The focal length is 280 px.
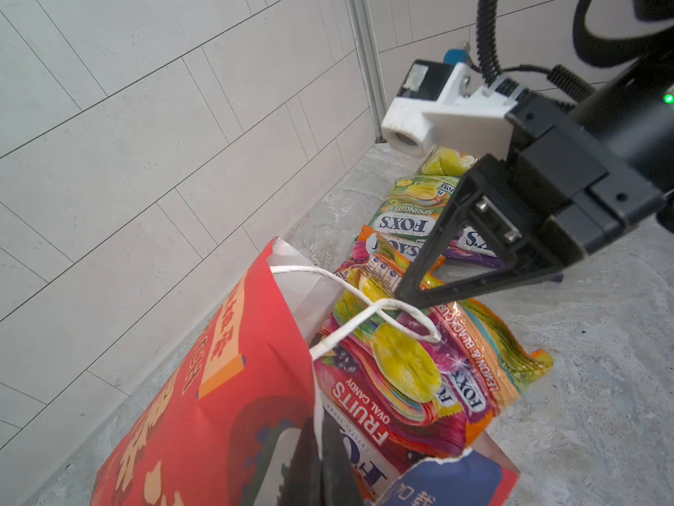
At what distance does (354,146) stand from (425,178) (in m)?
0.29

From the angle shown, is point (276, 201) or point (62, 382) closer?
point (62, 382)

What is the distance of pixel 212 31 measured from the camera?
1.474 feet

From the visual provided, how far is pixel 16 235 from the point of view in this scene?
0.33 metres

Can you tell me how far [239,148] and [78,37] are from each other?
23.6 cm

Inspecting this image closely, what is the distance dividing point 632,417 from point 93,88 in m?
0.66

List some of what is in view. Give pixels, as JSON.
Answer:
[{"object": "white cord handle", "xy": [363, 311]}]

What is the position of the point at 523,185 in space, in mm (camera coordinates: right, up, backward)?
(95, 32, -154)

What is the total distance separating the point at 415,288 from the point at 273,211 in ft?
1.51

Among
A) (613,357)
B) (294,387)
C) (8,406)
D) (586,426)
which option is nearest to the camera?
(294,387)

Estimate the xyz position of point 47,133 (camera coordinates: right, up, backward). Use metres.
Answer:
(-0.361, 0.140, -0.332)

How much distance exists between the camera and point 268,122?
55.5 cm

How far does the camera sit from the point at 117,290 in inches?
16.37

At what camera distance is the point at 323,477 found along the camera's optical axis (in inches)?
2.41

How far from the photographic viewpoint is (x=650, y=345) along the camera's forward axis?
0.881ft

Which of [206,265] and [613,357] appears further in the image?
[206,265]

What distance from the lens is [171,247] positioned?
464 mm

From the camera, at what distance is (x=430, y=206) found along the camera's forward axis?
470 mm
